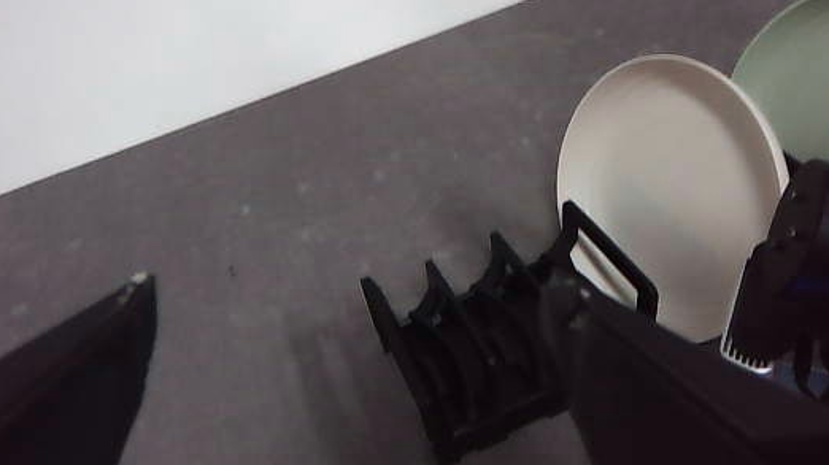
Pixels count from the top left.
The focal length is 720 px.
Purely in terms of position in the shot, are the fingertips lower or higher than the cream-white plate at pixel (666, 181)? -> The fingertips are lower in the shot.
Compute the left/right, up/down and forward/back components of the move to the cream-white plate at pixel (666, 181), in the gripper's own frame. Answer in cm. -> Move 22.3 cm to the right, 12.9 cm down and 35.9 cm forward.
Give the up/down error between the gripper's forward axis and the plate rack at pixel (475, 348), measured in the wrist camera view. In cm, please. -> Estimate: 25.1 cm down.
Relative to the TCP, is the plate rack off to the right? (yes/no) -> Yes
